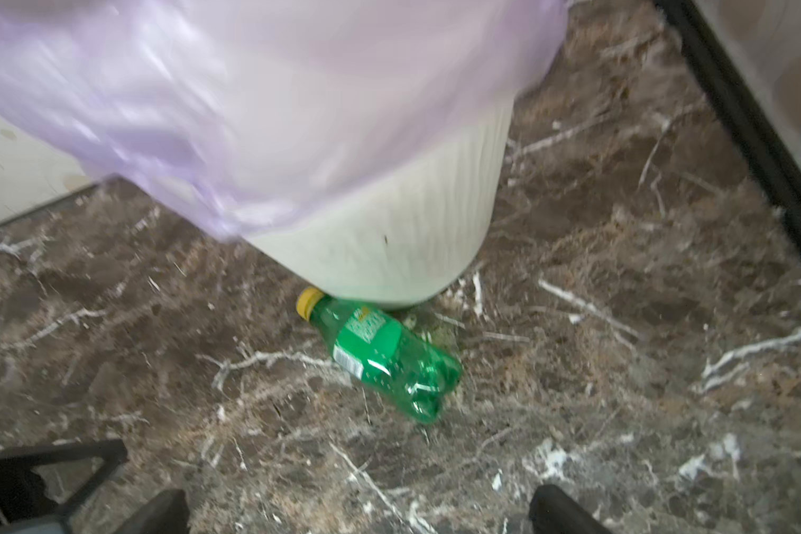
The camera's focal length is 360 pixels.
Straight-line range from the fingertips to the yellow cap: 10 in.
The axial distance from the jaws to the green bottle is 7 in.
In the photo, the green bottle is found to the right of the gripper.
